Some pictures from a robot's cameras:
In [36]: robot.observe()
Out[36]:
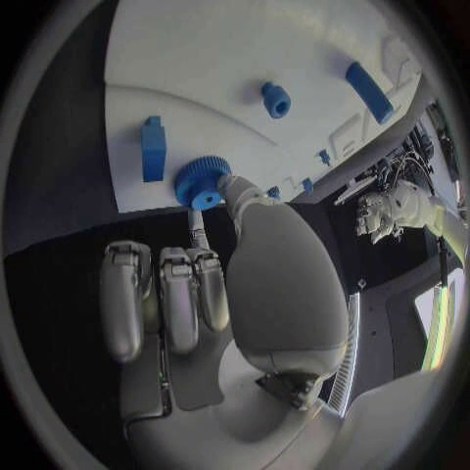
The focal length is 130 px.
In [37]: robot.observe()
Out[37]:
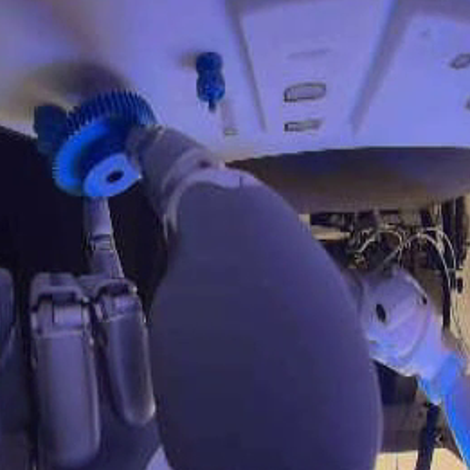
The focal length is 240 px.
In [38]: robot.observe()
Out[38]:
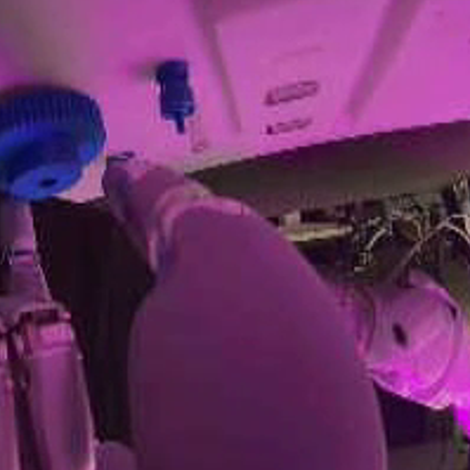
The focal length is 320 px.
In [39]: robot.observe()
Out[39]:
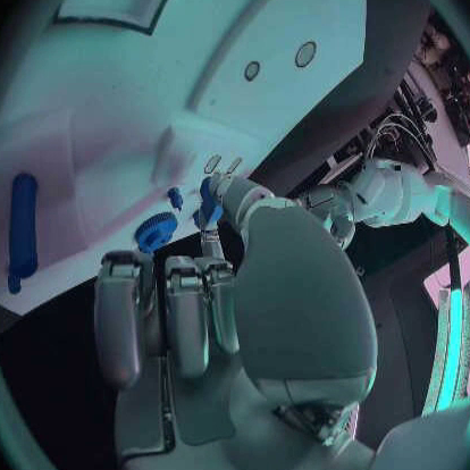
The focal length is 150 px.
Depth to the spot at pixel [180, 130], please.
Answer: around 9.7 centimeters
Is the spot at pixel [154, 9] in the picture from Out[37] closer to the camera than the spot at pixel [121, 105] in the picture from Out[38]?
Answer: yep
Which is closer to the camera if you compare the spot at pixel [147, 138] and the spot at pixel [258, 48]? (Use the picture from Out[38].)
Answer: the spot at pixel [258, 48]
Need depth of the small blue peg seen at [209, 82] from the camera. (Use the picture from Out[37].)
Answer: around 10.3 centimeters
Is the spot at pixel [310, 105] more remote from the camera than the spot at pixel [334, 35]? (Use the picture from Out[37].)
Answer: yep
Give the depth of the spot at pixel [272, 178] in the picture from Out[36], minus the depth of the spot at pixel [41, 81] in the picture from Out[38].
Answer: 9.7 centimeters
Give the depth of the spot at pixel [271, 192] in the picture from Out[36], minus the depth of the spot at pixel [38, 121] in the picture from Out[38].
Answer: 12.7 centimeters
